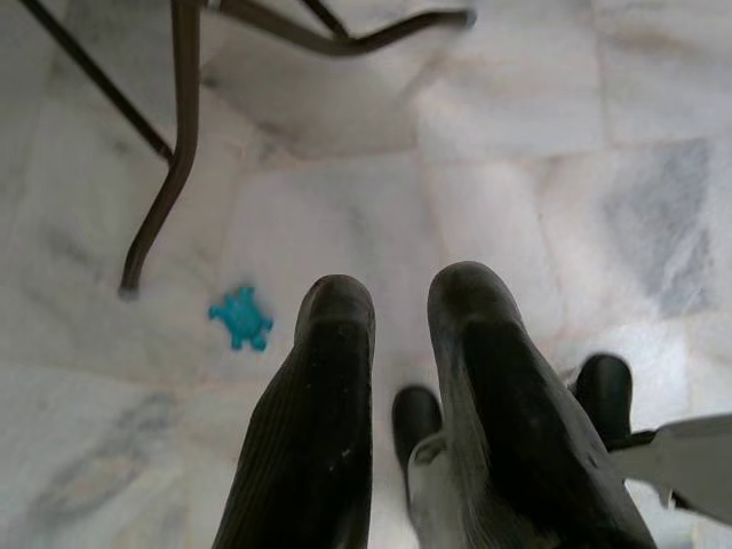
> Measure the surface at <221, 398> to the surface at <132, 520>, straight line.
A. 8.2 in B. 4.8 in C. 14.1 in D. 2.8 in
A. 8.2 in
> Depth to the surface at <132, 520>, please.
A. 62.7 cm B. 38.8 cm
A. 62.7 cm
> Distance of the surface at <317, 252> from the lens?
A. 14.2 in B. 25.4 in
B. 25.4 in
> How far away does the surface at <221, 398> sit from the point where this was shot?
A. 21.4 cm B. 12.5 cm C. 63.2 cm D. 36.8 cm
C. 63.2 cm
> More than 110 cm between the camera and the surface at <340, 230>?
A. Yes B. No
B. No
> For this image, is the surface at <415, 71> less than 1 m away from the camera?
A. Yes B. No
A. Yes
